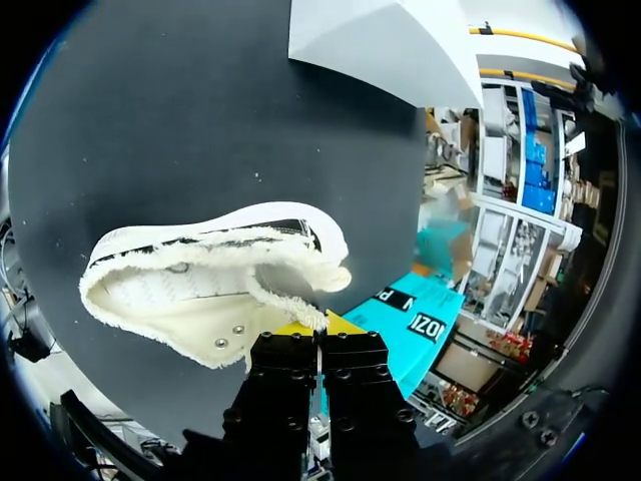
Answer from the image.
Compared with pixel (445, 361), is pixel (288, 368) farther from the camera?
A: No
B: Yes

A

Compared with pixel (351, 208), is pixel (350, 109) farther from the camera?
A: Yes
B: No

B

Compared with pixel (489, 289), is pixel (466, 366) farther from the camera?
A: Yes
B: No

A

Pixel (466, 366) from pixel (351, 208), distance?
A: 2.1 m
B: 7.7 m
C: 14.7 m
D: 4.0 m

D

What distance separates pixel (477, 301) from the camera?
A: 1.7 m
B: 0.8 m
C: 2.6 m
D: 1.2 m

A

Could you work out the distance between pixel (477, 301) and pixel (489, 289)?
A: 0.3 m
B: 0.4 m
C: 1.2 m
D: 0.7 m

A

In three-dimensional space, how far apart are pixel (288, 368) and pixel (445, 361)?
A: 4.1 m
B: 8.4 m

A

